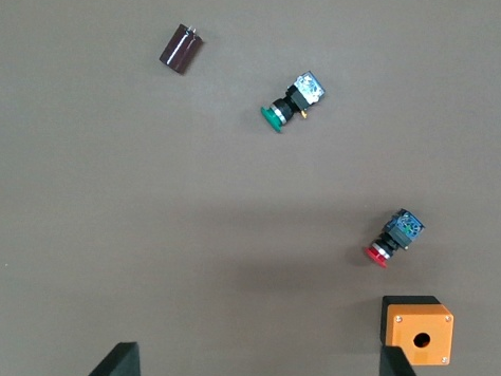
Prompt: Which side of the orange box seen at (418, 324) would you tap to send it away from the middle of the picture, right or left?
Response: left

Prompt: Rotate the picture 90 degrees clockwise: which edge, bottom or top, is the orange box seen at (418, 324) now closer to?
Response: bottom

